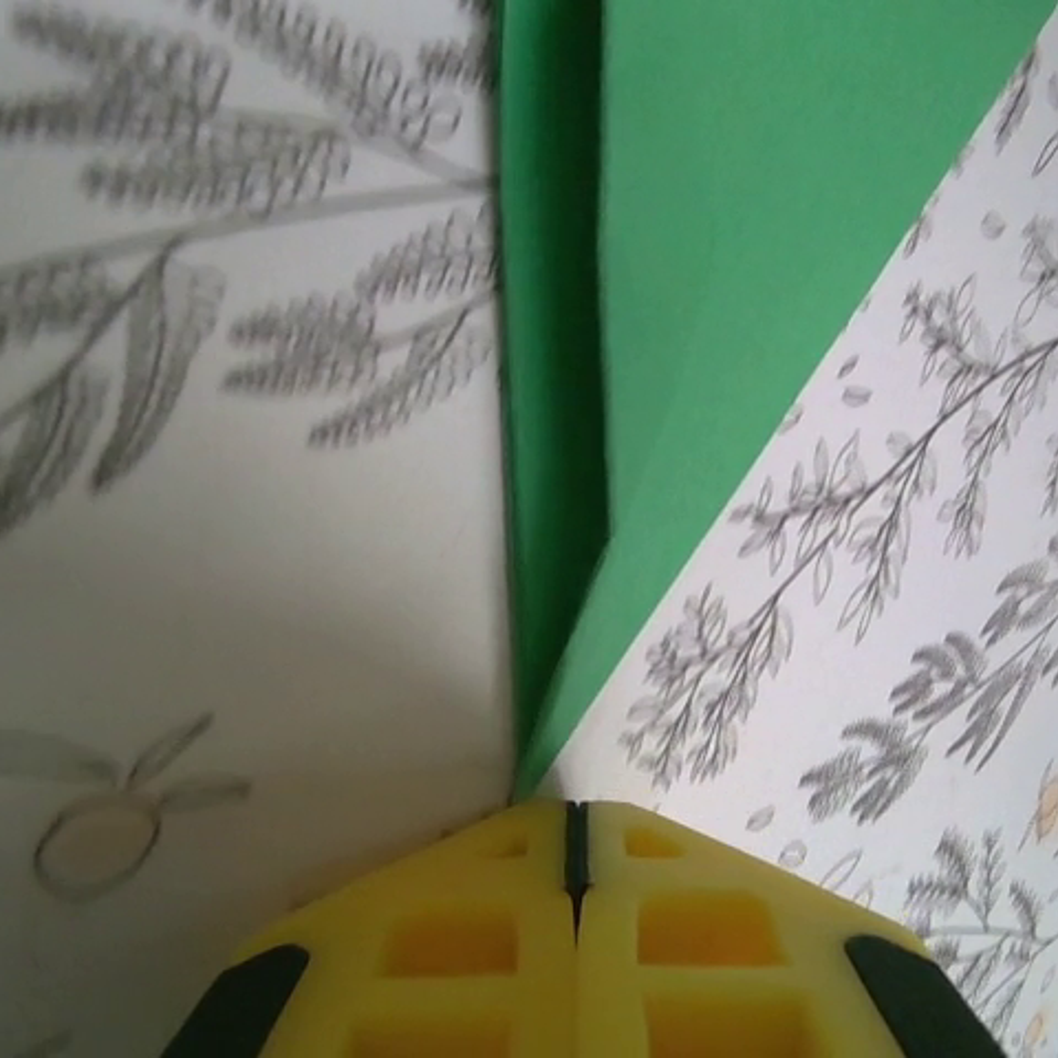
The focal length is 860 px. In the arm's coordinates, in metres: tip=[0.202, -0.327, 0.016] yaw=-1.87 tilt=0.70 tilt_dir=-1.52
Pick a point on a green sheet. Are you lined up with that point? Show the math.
Green sheet: at (774, 137)
Going straight down, the gripper lands at: (560, 834)
Gap right in the picture ≈ 0.020 m
Gap up in the picture ≈ 0.073 m
Picture right, in the arm's axes = (cos(yaw), sin(yaw)) = (cos(-1.87), sin(-1.87)) = (-0.295, -0.956)
Picture up, in the arm's axes = (-sin(yaw), cos(yaw)) = (0.956, -0.295)
Move = gap right · picture right + gap up · picture up = 0.020 · (-0.295, -0.956) + 0.073 · (0.956, -0.295) = (0.064, -0.041) m
Goal = tip + move = (0.202, -0.327) + (0.064, -0.041) = (0.266, -0.368) m
Distance to move = √(0.064² + (-0.041)²) = 0.076 m
Lined up (within 0.02 m)? 0.076 ≥ 0.02, so no
